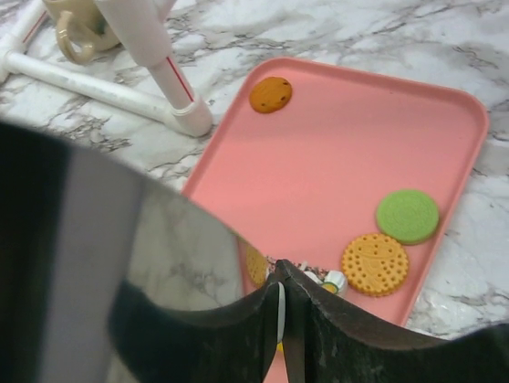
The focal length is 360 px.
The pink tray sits 31.7 cm from the camera.
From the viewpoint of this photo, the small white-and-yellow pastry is 25.7 cm away.
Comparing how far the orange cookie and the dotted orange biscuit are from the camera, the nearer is the dotted orange biscuit.
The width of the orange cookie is 4.4 cm.
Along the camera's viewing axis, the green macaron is 27.8 cm out.
